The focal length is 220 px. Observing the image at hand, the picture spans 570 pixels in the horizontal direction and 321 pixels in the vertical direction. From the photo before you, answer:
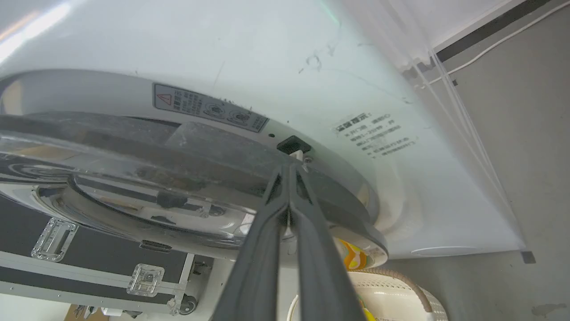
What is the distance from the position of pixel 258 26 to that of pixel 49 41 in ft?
0.348

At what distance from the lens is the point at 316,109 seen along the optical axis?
0.393 ft

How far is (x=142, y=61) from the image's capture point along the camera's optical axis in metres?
0.105

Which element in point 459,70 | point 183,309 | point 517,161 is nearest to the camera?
point 517,161

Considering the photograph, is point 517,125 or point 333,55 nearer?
point 333,55

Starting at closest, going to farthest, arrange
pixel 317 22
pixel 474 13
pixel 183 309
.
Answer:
pixel 317 22 < pixel 474 13 < pixel 183 309

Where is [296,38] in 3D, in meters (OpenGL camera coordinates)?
(0.005, 0.048, -0.087)

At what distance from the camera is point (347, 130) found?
13.2 cm

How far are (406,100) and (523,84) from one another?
62.5 centimetres

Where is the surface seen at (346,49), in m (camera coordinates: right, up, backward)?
(0.026, 0.044, -0.088)

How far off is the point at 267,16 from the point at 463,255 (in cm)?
56.9

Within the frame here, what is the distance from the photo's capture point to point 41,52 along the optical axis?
0.105m

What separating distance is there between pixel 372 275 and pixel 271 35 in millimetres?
484

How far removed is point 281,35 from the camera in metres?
0.087

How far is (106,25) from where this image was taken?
0.091m

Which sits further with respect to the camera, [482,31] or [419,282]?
[482,31]

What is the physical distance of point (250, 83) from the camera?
11.1 centimetres

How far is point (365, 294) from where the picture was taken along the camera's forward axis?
0.528 metres

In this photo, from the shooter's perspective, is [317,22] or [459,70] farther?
[459,70]

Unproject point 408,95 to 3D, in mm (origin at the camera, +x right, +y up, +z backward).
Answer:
(60, 30, -104)

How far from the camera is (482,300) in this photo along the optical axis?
38.3cm

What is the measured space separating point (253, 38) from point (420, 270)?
0.589 meters
